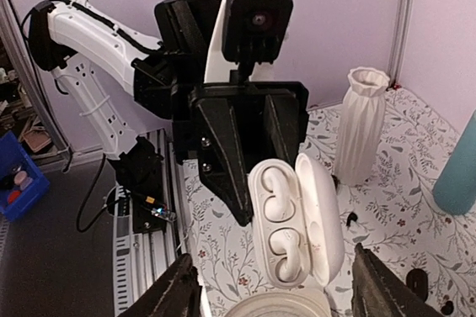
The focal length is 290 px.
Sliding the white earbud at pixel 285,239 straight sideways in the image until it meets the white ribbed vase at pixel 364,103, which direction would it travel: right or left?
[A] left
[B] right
B
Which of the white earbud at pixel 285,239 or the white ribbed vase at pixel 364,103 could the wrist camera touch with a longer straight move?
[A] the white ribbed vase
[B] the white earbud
A
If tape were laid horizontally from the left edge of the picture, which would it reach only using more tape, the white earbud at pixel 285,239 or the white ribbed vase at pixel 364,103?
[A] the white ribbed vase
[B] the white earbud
A
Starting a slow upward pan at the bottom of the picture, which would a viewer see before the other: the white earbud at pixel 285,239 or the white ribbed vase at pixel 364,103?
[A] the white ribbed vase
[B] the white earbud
B
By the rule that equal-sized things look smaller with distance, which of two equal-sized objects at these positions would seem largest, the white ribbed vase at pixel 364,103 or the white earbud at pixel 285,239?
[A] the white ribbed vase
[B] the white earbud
B
